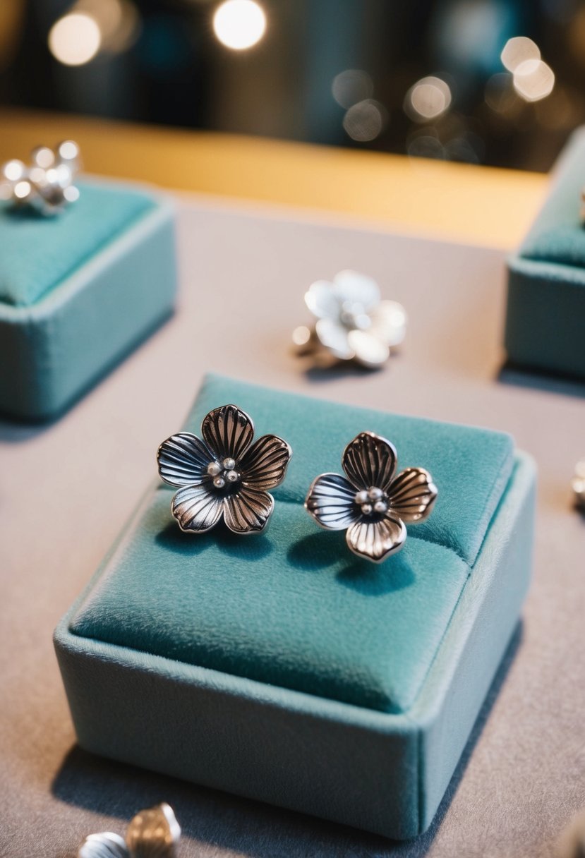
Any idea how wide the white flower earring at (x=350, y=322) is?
Just about 2.1 cm.
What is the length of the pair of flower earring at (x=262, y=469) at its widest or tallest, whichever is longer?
close to 3.8 cm
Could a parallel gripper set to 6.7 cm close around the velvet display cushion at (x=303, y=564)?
Yes
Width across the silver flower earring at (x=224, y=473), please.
1.8 cm wide.
